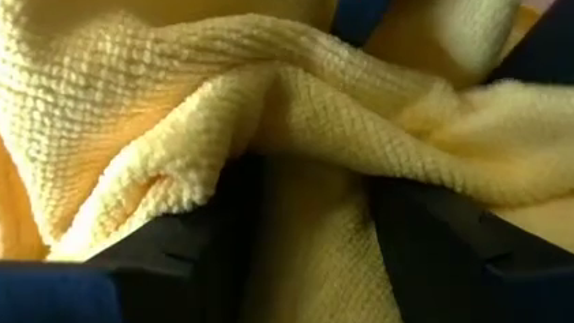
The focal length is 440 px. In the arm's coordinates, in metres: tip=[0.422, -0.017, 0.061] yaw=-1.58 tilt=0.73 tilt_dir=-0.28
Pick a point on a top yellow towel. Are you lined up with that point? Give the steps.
Top yellow towel: at (307, 145)
Where the gripper would land, going straight down: (318, 176)
Gap right in the image ≈ -0.009 m
Gap up in the image ≈ 0.002 m
Image right, in the arm's axes = (cos(yaw), sin(yaw)) = (cos(-1.58), sin(-1.58)) = (-0.009, -1.000)
Image up, in the arm's axes = (-sin(yaw), cos(yaw)) = (1.000, -0.009)
Move = gap right · image right + gap up · image up = -0.009 · (-0.009, -1.000) + 0.002 · (1.000, -0.009) = (0.002, 0.009) m
New position = tip + move = (0.422, -0.017) + (0.002, 0.009) = (0.424, -0.008) m
Length of the move = √(0.002² + 0.009²) = 0.009 m
Lined up (within 0.02 m)? 0.009 < 0.02, so yes
